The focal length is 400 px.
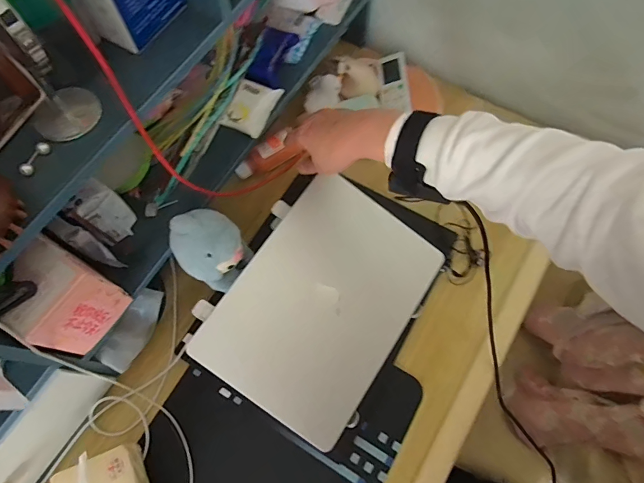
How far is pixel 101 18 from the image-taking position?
34.8 centimetres

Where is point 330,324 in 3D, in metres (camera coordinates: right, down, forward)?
(0.011, 0.116, 0.567)

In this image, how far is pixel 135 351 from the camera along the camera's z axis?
52.5 cm

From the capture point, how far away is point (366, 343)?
0.572 metres

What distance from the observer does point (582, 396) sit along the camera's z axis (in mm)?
673

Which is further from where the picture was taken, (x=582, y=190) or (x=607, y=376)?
(x=607, y=376)

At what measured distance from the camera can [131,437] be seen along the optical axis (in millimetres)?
537

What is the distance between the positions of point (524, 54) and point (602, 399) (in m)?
0.548

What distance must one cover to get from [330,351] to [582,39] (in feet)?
1.822

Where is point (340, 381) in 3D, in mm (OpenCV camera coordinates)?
(24, 186, 534)

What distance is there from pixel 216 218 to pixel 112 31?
0.704 feet

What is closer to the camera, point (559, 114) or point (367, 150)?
point (367, 150)

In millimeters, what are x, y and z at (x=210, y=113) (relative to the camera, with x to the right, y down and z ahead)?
(-151, -172, 536)

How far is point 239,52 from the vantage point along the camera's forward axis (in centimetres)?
56.4

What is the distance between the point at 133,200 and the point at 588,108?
2.271 ft

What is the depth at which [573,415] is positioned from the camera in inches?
25.92

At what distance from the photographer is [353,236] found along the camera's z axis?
2.048ft

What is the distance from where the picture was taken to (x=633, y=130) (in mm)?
630

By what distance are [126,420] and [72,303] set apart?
23.9 cm

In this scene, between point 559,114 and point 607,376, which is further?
point 559,114

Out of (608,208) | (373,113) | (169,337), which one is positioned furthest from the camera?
(169,337)

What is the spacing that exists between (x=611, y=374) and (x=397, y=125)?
0.514m

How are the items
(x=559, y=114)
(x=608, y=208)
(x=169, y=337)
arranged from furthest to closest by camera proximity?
(x=559, y=114)
(x=169, y=337)
(x=608, y=208)
